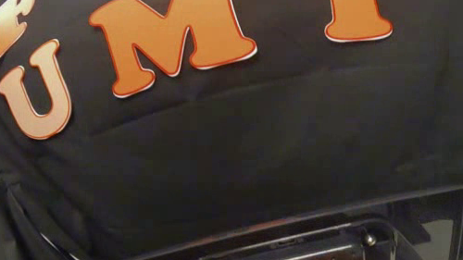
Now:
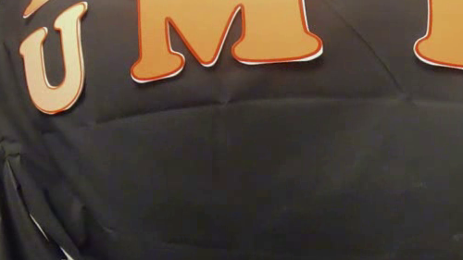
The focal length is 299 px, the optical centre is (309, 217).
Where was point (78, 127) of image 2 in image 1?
[72, 144]
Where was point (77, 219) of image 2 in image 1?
[80, 228]
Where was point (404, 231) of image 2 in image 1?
[354, 173]
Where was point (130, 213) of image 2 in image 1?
[130, 206]
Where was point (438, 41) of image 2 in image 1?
[343, 23]
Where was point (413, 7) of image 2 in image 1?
[319, 1]
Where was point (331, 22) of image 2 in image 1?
[259, 26]
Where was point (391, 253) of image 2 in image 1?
[349, 192]
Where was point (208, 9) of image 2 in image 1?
[164, 32]
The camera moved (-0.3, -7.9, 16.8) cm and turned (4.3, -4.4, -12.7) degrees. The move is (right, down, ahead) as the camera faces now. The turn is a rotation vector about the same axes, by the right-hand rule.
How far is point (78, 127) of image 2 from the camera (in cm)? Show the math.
In image 1: (72, 144)
Lens distortion: too large to triangulate
Estimated depth ≈ 53.1 cm
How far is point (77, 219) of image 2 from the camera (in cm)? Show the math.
In image 1: (80, 228)
Lens distortion: too large to triangulate
Estimated depth ≈ 77.2 cm
